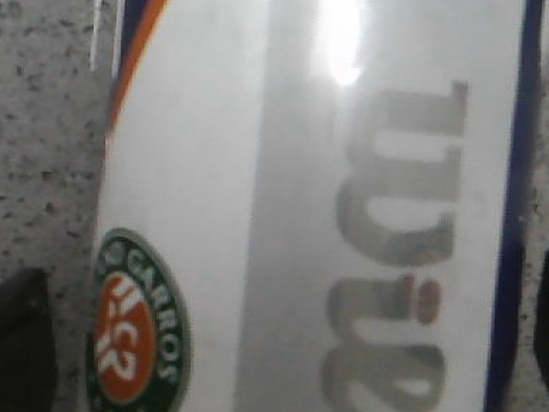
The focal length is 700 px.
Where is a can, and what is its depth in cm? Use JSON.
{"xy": [305, 282], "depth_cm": 8.0}
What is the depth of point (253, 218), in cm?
8.0
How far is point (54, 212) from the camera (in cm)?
14.5
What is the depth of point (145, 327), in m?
0.086
